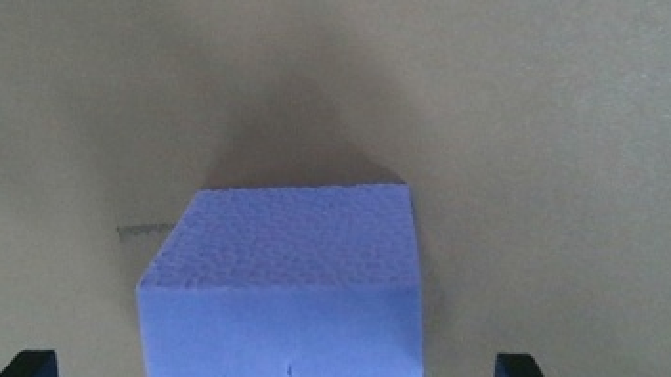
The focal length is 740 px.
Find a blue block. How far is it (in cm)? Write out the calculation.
Location: (281, 318)
Edge pixels: (146, 360), (421, 352)
Apparent size = sqrt((421 - 146)^2 + (360 - 352)^2) = 275 px
True size: about 5.5 cm
Distance = focal length * true size / apparent size = 740 * 5.5 / 275 = 14.8 cm
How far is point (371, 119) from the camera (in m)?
0.20
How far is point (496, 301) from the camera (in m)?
0.21
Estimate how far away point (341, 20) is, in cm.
19.6
